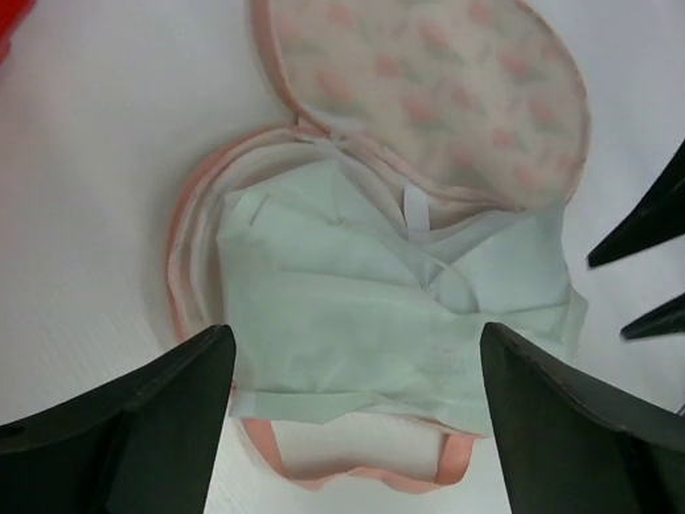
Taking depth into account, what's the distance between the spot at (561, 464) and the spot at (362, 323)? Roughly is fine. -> As the crow flies, the spot at (561, 464) to the spot at (362, 323) is 22 centimeters.
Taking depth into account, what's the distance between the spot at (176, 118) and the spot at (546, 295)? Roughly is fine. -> As the crow flies, the spot at (176, 118) to the spot at (546, 295) is 28 centimeters.
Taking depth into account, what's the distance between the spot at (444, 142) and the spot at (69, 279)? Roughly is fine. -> As the crow flies, the spot at (444, 142) to the spot at (69, 279) is 28 centimeters.
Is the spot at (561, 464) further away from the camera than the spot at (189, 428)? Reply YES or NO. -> NO
